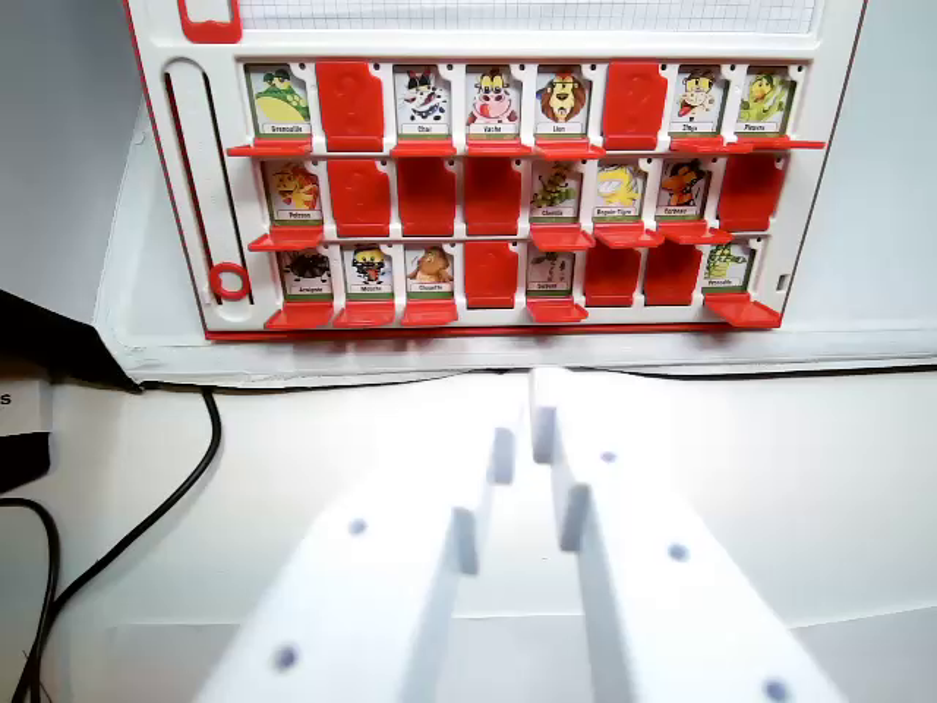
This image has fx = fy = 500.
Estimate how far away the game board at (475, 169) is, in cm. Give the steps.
True size ≈ 31.1 cm
Edges: (167, 169), (820, 169)
Size in the image = 820 - 167 = 653 px
Depth = focal length · true size / size in the image = 500 · 31.1 / 653 = 23.8 cm
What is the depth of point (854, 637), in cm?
24.1
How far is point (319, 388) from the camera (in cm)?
28.4
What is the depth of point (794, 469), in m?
0.27
